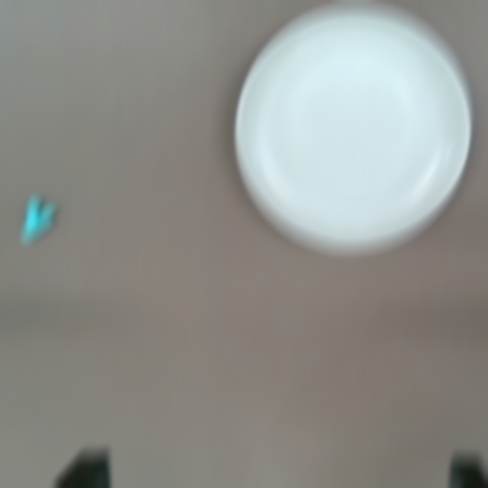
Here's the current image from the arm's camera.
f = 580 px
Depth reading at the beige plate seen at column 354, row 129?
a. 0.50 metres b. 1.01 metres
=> a.
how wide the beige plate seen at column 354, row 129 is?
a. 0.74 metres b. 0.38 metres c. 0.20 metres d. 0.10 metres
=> c.
